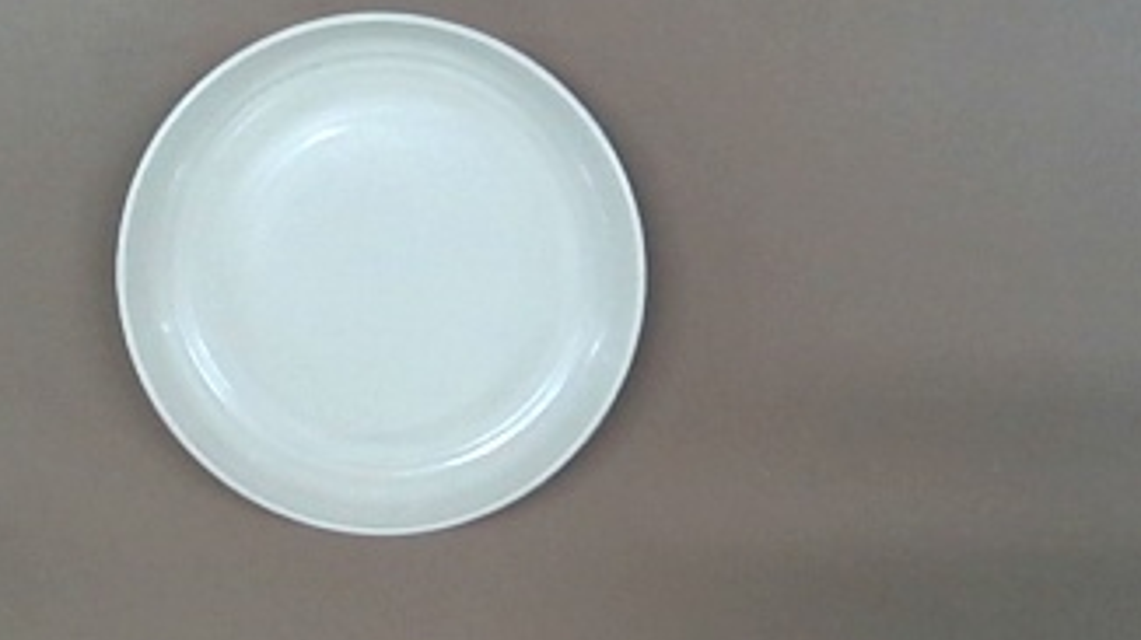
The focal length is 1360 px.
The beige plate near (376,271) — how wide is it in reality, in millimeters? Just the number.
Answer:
200
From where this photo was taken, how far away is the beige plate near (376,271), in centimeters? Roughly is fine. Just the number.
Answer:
53
